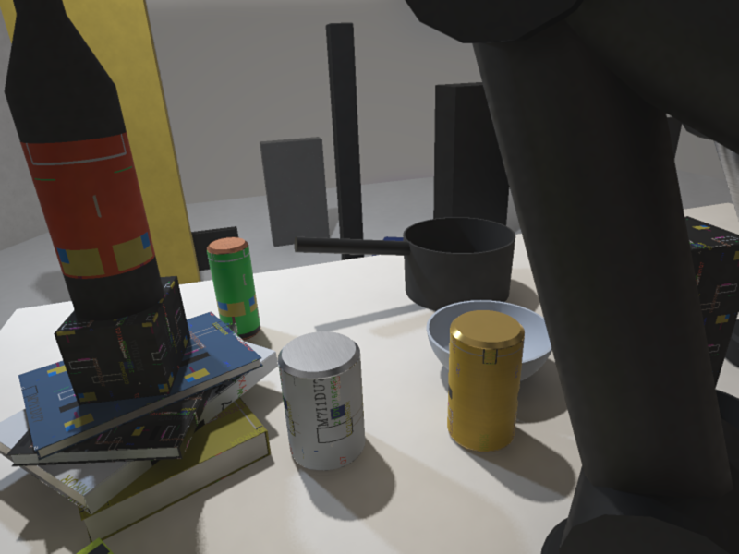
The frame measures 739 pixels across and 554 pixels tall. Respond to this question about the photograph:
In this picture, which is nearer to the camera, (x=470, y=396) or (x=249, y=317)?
(x=470, y=396)

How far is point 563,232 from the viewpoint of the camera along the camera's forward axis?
0.22 metres

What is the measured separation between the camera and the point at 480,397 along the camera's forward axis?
0.44m

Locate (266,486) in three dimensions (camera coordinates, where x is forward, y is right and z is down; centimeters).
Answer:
(44.1, -9.2, 18.8)

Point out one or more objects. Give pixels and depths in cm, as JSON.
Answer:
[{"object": "can", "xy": [322, 400], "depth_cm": 41.7}, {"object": "pot", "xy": [437, 269], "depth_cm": 69.9}]

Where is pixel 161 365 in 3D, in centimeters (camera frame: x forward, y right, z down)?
(43.5, -18.4, 7.8)

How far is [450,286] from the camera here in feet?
2.31

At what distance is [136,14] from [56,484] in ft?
6.45

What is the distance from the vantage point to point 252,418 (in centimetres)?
48.0

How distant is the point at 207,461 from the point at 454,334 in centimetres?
24.6

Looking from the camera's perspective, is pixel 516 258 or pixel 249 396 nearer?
pixel 249 396

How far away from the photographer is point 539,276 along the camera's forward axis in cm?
24.4

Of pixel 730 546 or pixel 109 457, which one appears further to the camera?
pixel 109 457

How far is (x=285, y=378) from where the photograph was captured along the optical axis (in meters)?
0.42

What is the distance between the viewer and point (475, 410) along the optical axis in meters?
0.45

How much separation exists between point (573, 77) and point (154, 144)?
214.6cm

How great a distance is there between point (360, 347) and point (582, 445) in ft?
1.31

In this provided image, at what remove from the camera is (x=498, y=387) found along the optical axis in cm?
43.3
